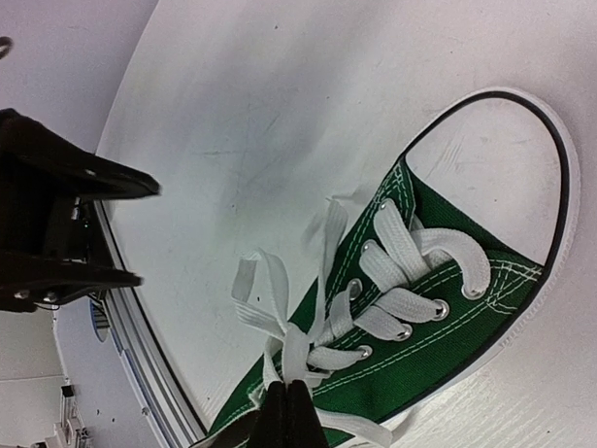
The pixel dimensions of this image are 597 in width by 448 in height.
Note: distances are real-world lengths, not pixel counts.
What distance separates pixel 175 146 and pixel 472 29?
0.951 ft

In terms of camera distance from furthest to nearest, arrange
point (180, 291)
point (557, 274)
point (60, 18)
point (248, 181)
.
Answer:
point (60, 18) → point (180, 291) → point (248, 181) → point (557, 274)

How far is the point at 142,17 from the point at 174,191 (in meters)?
0.356

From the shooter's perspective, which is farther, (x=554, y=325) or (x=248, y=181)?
(x=248, y=181)

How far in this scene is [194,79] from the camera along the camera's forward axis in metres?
0.315

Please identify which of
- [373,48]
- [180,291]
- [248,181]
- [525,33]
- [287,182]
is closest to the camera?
[525,33]

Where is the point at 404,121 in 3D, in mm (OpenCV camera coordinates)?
(58, -56, 172)

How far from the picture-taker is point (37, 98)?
0.412m

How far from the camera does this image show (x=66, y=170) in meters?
0.120

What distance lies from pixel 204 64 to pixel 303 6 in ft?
0.423

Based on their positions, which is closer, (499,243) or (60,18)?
(499,243)

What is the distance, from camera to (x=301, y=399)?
3.13 inches

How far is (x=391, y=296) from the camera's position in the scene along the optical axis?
0.120 meters

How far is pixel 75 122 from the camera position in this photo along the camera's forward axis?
48.5 centimetres

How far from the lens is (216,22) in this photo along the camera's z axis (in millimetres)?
301

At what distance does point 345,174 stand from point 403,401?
12.8 cm

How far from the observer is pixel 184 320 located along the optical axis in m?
0.297

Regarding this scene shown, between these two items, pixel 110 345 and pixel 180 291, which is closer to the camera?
pixel 180 291

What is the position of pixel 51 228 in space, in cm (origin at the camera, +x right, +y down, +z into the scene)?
(-13.7, 0.3, 15.1)

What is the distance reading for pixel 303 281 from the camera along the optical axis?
21.0 centimetres

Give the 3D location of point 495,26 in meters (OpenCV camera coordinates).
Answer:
(0.106, -0.105, 0.136)

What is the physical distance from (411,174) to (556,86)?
0.305 feet

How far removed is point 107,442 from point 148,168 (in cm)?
49.6
